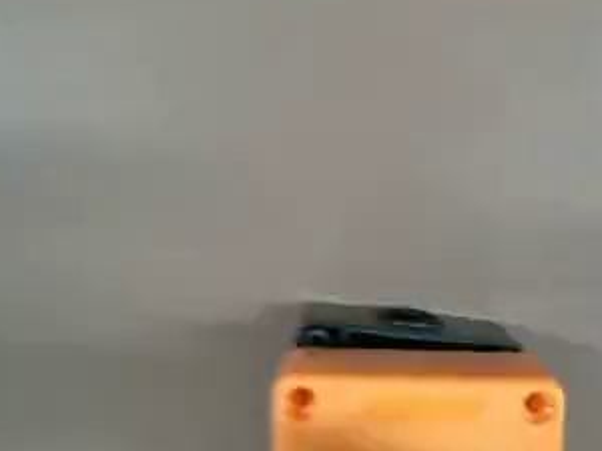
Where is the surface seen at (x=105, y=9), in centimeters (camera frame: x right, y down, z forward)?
(-6.3, -7.0, 26.0)

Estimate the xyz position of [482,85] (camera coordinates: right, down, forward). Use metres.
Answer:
(0.060, -0.046, 0.253)

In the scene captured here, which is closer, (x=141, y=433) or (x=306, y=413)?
(x=306, y=413)

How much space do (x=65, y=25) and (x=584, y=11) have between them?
0.557ft

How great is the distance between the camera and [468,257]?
25.7 cm

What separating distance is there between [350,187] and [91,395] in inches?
4.41

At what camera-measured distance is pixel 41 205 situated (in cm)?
26.6

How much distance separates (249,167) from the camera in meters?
0.260

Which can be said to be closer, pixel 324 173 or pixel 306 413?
pixel 306 413

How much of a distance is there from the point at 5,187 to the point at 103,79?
0.048 metres

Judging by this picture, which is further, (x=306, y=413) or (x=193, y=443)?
(x=193, y=443)

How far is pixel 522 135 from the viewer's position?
0.831 ft

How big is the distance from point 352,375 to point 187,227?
0.097 meters

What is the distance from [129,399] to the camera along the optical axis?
0.880ft

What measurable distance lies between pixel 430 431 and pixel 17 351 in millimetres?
152

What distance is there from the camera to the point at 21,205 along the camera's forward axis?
0.267 metres

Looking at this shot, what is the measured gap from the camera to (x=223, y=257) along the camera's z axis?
10.35 inches

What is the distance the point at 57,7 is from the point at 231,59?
59 mm

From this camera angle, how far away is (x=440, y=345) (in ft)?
0.747

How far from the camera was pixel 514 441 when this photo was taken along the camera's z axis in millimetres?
185

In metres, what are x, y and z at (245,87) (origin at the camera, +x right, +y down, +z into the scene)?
(-0.017, -0.045, 0.259)
